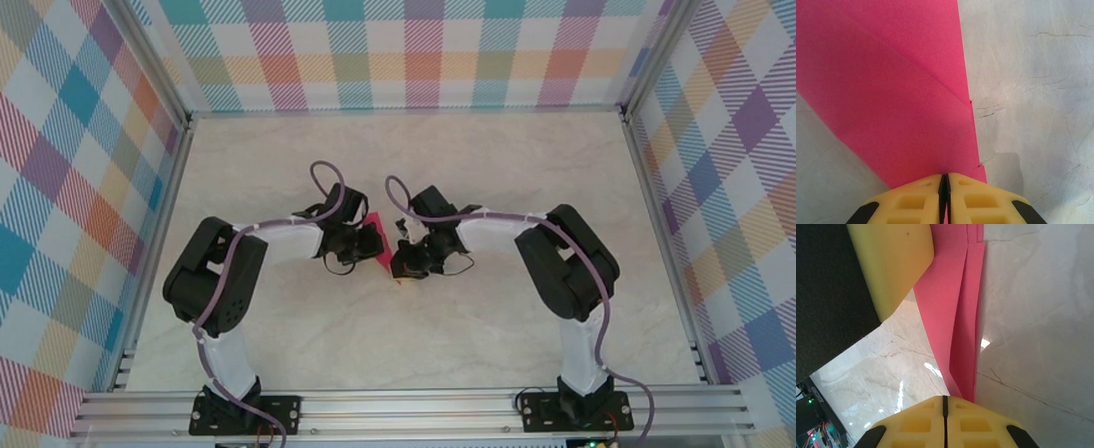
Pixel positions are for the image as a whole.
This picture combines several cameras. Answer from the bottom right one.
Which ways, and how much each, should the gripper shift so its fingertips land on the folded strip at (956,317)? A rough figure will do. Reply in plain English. Estimate: 5 mm to the right, 45 mm up and 6 mm forward.
